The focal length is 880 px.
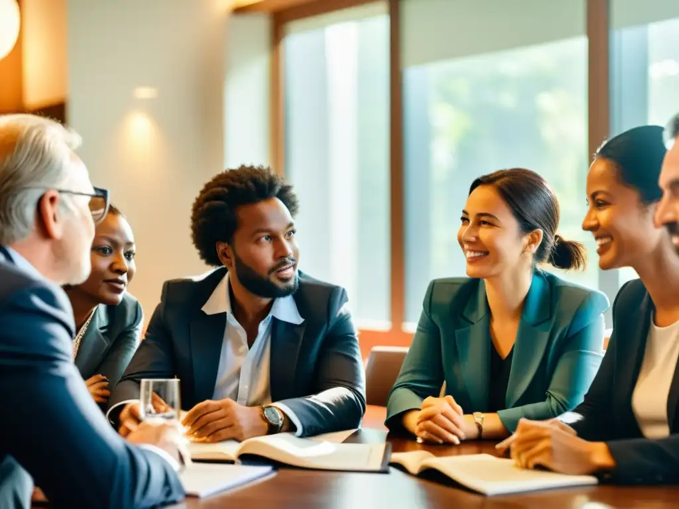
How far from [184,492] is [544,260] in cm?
155

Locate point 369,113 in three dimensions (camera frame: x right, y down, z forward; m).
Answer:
(0.22, -1.02, 6.38)

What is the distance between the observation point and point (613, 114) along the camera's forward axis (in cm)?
497

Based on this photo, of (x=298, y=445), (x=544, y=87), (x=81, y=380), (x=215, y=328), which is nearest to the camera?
(x=81, y=380)

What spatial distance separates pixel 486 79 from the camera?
5715 millimetres

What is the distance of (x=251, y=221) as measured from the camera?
113 inches

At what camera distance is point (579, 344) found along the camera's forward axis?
2.53 m

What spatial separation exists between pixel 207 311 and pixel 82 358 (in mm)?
466

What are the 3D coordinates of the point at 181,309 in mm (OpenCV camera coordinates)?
(-503, 174, 2801)

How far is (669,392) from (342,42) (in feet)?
16.2

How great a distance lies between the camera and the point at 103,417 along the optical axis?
1.51 metres

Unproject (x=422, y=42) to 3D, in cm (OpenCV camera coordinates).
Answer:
(56, -144, 598)

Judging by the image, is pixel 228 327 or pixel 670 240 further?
pixel 228 327

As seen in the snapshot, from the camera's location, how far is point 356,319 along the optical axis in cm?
644

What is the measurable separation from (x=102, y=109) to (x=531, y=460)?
4.91 m

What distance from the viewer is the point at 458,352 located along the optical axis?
2717mm

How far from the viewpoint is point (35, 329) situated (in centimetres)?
140

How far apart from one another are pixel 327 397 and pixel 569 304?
76 cm

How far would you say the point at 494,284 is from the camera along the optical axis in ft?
9.00

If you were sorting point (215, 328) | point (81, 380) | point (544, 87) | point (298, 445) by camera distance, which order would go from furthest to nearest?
point (544, 87), point (215, 328), point (298, 445), point (81, 380)

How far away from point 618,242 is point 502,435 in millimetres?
590

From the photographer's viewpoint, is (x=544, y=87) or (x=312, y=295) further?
(x=544, y=87)

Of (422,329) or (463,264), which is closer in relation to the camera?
(422,329)
